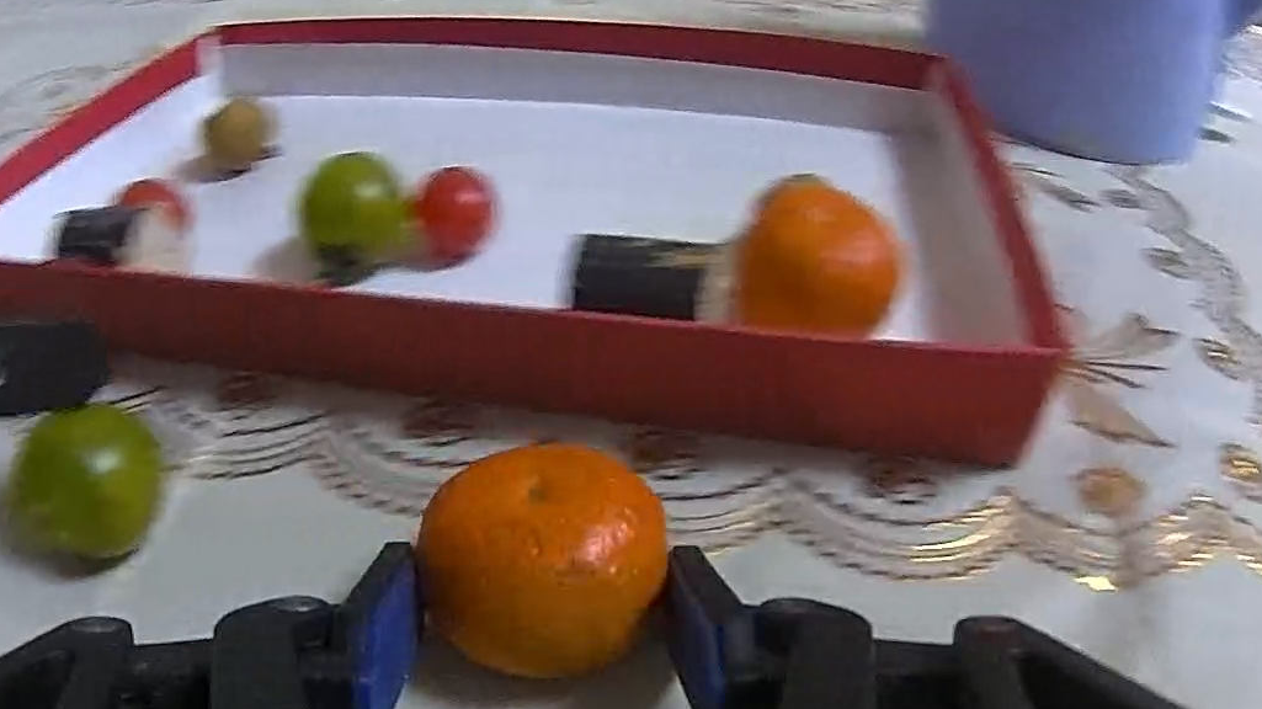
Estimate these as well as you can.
Discarding the one that sits lower in the picture, which of the small red tomato near <454, 207> or the green fruit near <85, 485> is kept?
=> the small red tomato
In image pixels, stepping by dx = x of the small red tomato near <454, 207> minus x of the green fruit near <85, 485> moves you which way, right or left?
=> right
On a mirror-reversed display of this view, which side of the small red tomato near <454, 207> would the green fruit near <85, 485> show up on, left or right?
=> right
